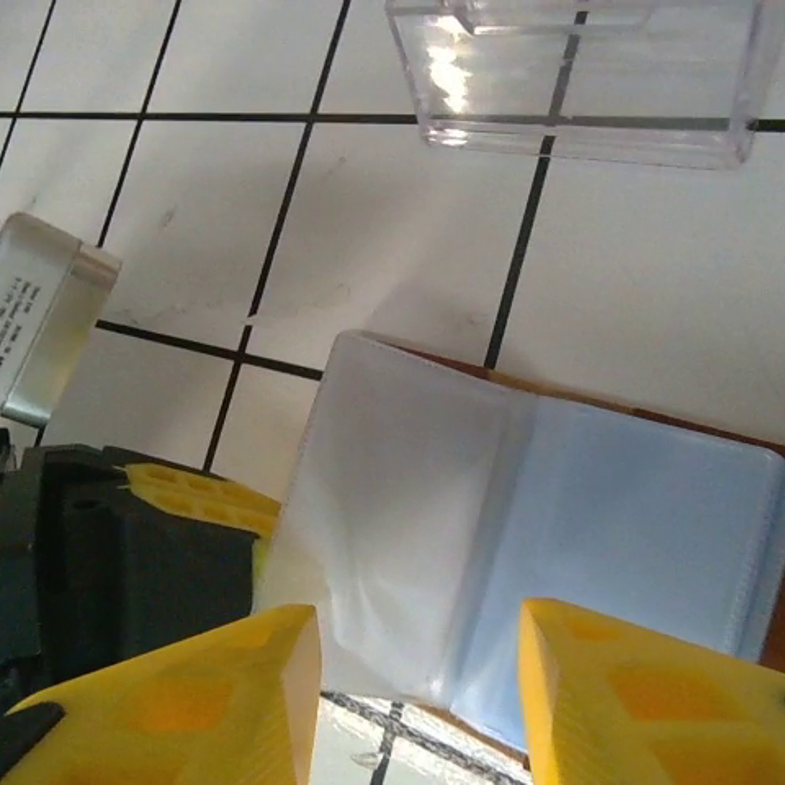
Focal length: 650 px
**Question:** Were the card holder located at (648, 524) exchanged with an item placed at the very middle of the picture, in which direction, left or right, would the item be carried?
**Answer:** Right

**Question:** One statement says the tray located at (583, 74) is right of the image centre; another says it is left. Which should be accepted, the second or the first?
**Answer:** The first

